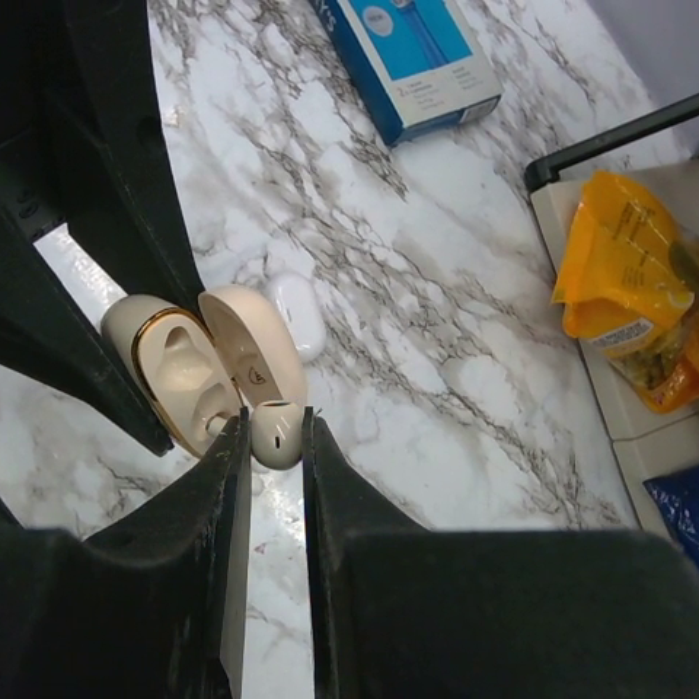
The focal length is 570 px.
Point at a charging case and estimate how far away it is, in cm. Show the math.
Pixel: (192, 370)
Edge pixels: (142, 387), (281, 320)
Apparent size = √((281 - 142)² + (387 - 320)²) = 154 px
Actual size ≈ 4.0 cm
Distance from the camera = focal length × actual size / apparent size = 570 × 4.0 / 154 = 14.8 cm
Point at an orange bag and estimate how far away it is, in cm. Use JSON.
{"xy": [672, 312], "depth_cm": 40.5}
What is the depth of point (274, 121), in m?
0.461
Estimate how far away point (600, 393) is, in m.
0.493
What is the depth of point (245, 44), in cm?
46.5
